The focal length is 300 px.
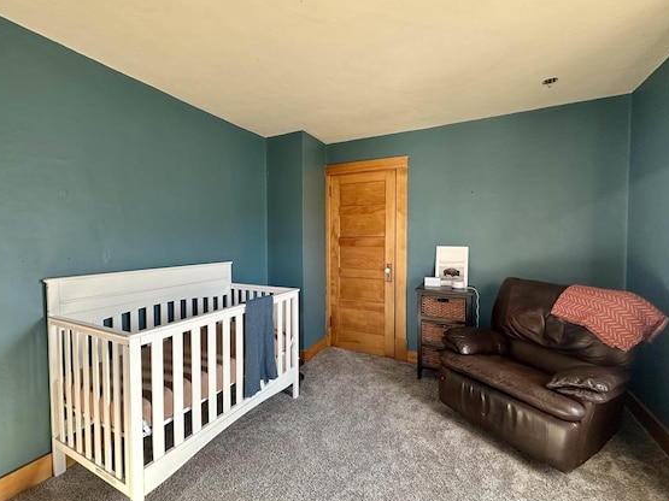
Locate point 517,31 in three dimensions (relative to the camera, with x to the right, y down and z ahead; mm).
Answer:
(960, -1159, 1644)

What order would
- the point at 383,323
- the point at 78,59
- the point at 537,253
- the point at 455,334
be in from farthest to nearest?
1. the point at 383,323
2. the point at 537,253
3. the point at 455,334
4. the point at 78,59

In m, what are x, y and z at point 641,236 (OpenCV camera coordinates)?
(2.17, -0.10, 2.28)

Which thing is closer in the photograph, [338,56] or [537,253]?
[338,56]

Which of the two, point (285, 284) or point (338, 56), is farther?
point (285, 284)

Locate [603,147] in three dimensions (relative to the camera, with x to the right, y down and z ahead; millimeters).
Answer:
(2153, -834, 2559)

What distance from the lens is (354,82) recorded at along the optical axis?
6.99 ft

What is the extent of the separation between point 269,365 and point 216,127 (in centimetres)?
208

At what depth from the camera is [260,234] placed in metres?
3.22

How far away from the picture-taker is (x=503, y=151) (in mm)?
2865

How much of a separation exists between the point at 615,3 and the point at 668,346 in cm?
194

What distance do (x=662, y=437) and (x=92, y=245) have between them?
3612mm

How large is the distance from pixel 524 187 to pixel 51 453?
12.7ft

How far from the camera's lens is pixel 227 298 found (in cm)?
269

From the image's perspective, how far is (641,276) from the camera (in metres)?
2.27

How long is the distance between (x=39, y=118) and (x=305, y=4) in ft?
4.97

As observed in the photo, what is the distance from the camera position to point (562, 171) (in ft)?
8.82

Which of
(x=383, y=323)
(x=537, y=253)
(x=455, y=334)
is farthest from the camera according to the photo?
(x=383, y=323)

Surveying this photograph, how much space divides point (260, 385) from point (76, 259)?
1371 mm

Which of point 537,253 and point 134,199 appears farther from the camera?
point 537,253

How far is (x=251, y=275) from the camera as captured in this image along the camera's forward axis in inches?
121

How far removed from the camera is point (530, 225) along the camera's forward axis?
281 cm

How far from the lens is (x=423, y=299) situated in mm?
2827
